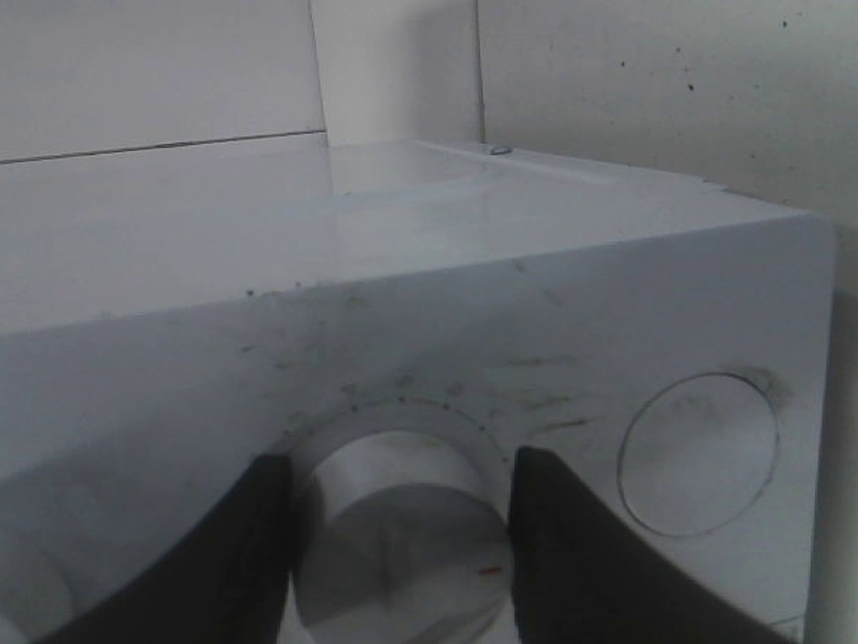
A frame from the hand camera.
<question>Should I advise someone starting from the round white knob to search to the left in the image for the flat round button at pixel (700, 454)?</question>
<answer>no</answer>
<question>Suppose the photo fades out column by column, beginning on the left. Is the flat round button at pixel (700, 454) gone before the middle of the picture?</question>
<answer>no</answer>
